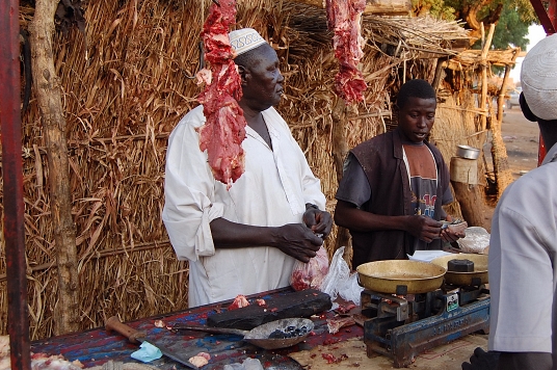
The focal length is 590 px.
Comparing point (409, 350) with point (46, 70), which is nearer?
point (409, 350)

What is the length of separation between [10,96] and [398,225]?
2427 millimetres

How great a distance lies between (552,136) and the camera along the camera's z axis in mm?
1777

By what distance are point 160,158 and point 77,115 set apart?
749 millimetres

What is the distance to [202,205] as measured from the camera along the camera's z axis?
2.91 meters

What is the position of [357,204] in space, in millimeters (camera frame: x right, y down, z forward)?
(501, 121, 3673)

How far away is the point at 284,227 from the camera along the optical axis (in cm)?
298

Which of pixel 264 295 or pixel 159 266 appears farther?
pixel 159 266

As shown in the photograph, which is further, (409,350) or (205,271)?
(205,271)

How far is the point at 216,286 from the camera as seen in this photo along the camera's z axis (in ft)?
10.2

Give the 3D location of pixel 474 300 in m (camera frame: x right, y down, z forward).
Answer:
(0.84, 0.50, 2.49)

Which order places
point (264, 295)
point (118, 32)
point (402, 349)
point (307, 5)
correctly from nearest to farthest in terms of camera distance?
point (402, 349) → point (264, 295) → point (118, 32) → point (307, 5)

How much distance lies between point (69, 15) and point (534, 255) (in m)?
3.63

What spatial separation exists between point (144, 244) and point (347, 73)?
2.29m

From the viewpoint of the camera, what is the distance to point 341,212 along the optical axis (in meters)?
3.75

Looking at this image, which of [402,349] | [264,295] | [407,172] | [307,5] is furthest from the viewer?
[307,5]

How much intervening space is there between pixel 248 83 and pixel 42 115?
150 cm

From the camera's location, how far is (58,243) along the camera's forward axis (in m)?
4.01

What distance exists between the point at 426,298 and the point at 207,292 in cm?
129

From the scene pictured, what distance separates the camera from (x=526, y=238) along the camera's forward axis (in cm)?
158

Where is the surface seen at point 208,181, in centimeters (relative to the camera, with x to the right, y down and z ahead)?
(-35, -2, 296)

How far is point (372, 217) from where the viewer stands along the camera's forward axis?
3617mm

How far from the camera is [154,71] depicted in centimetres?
478
